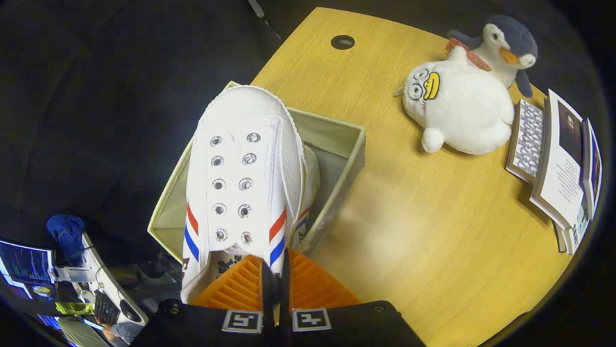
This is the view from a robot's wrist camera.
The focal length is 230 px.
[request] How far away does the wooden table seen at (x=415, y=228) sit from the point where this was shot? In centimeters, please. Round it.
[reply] 34 centimeters
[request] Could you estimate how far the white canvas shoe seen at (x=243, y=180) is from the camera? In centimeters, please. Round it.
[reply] 13 centimeters
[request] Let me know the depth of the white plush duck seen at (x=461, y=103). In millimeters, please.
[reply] 258 millimeters
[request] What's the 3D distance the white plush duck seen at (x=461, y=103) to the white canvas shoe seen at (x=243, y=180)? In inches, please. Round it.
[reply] 12 inches
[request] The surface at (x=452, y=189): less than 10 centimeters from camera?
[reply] nope
